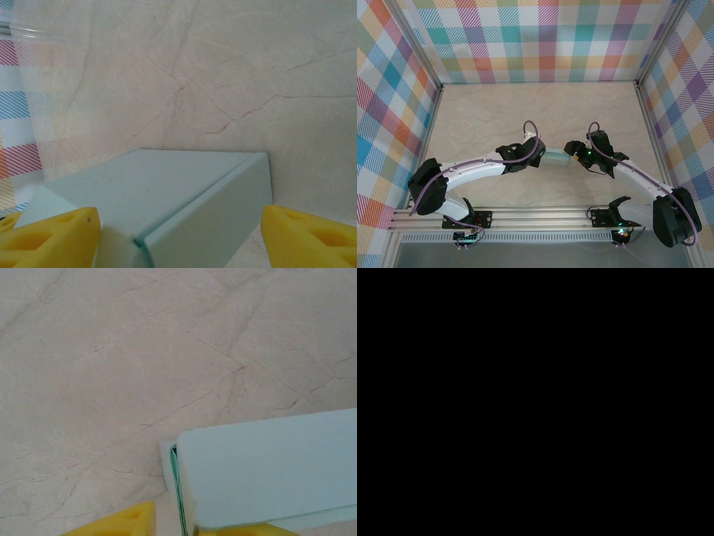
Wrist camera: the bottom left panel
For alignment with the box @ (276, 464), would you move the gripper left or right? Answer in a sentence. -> Relative to the gripper, the box @ (276, 464) is on the right.
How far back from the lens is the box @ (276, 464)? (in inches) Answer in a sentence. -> The box @ (276, 464) appears at a camera distance of 3.3 inches.
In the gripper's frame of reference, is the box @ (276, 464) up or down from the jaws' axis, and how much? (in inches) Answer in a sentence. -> To bring the jaws onto the box @ (276, 464) vertically in the wrist view, the gripper should travel 0.9 inches up.
